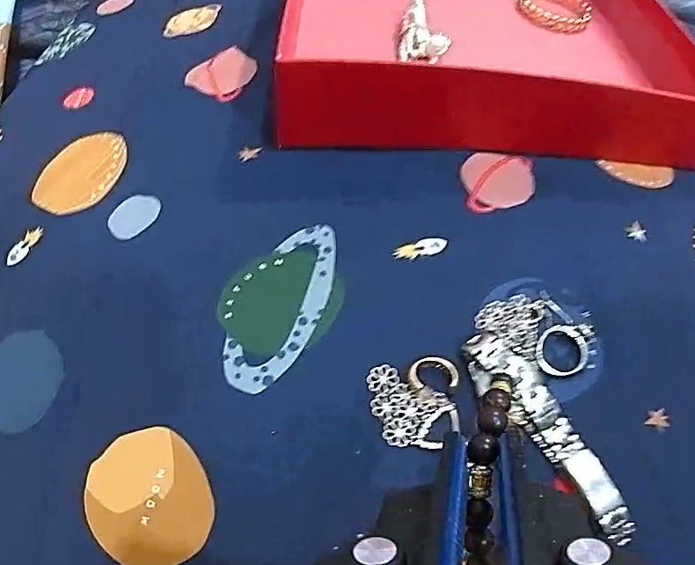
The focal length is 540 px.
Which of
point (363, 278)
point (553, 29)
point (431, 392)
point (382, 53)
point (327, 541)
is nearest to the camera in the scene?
point (327, 541)

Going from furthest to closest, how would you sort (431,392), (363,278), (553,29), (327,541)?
(553,29)
(363,278)
(431,392)
(327,541)

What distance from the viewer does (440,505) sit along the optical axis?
0.09 metres

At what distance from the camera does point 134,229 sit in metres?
0.22

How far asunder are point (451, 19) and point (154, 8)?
0.21 meters

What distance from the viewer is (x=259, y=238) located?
221mm

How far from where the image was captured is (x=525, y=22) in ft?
1.12

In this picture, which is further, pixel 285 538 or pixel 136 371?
pixel 136 371

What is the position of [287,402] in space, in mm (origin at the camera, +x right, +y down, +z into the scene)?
(-21, 40, 181)

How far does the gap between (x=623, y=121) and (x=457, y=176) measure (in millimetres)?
89

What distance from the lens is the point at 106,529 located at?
153mm

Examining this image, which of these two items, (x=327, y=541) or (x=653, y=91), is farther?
(x=653, y=91)

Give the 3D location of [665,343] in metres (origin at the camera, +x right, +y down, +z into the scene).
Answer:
(0.131, 0.025, 0.196)

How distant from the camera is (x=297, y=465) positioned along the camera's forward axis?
169 millimetres

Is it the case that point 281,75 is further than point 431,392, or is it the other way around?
point 281,75

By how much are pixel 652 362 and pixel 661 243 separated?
0.07 m

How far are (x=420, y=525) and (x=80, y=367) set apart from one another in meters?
0.15

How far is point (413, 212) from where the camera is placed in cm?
23.0

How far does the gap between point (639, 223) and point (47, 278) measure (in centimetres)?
27.2

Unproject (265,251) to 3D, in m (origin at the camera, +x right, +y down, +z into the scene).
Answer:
(-0.033, -0.013, 0.217)

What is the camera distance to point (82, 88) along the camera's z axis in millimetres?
284

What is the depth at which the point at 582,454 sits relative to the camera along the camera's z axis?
0.548 ft

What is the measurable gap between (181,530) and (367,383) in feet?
0.27
